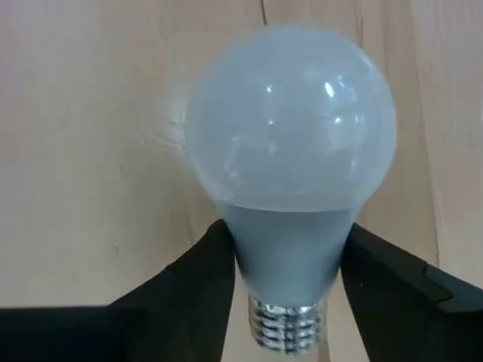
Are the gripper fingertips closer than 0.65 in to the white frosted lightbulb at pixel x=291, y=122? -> No
